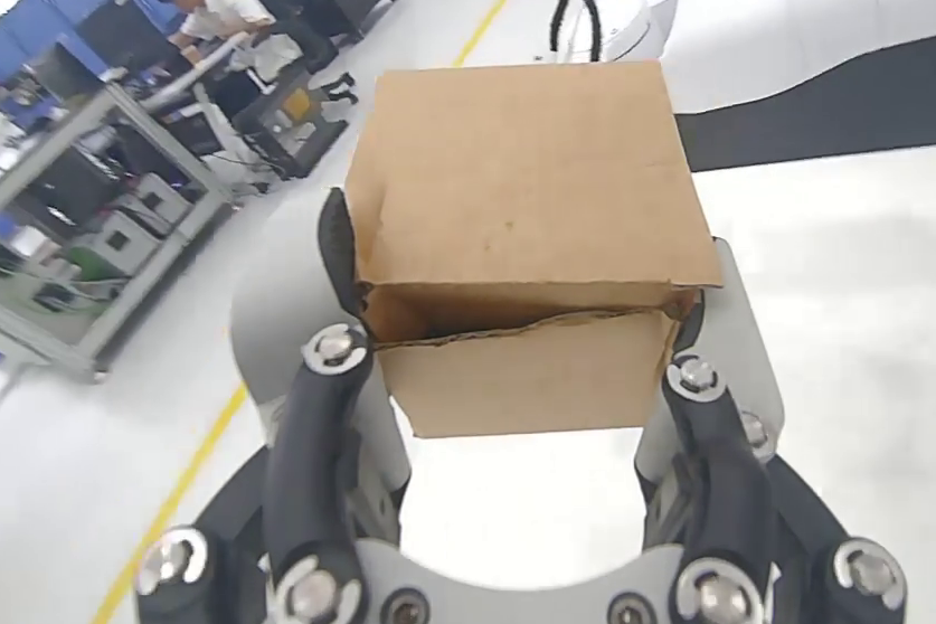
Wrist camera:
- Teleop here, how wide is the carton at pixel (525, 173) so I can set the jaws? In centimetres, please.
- ~7.3 centimetres
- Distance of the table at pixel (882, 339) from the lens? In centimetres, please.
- ~47.7 centimetres
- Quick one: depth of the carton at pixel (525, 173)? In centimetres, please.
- ~12.4 centimetres
